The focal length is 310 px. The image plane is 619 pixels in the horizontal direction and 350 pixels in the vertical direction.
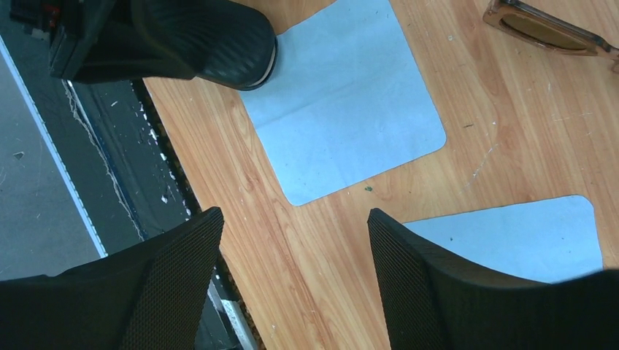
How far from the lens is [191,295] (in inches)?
4.39

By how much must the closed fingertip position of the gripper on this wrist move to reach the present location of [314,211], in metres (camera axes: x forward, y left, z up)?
(0.123, -0.013, -0.014)

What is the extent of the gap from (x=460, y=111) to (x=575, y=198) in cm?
10.2

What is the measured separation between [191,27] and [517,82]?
24.2 centimetres

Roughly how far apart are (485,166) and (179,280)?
222mm

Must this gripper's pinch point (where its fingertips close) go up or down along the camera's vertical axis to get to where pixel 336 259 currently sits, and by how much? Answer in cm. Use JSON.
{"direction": "down", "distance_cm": 5.6}

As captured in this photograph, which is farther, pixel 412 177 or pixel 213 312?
pixel 213 312

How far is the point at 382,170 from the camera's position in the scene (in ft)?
0.826

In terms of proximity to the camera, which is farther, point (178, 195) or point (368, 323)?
point (178, 195)

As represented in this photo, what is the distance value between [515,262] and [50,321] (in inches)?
11.01

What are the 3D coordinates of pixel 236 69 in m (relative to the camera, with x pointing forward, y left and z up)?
(0.240, 0.054, 0.079)

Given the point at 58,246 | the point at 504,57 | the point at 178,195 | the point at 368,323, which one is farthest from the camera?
the point at 58,246

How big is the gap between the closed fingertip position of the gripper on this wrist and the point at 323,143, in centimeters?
12.0

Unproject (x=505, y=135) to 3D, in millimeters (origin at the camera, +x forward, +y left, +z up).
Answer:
(226, -144, 27)

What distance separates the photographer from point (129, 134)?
0.305 m

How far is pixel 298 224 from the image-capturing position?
0.913 ft

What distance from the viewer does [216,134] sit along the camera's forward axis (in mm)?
282

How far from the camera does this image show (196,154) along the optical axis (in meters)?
0.291

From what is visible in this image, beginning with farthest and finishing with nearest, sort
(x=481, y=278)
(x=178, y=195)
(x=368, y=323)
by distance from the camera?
1. (x=178, y=195)
2. (x=368, y=323)
3. (x=481, y=278)

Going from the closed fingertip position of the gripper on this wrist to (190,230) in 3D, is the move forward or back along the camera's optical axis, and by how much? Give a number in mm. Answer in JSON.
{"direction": "back", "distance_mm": 37}

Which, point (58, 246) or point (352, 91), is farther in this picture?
point (58, 246)

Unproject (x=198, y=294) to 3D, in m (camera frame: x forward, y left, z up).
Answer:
(0.118, 0.041, -0.046)

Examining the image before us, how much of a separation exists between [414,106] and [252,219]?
0.169 metres

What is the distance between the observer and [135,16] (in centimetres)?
14.4

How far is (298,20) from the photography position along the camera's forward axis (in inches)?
9.72

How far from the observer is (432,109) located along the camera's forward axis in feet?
0.768
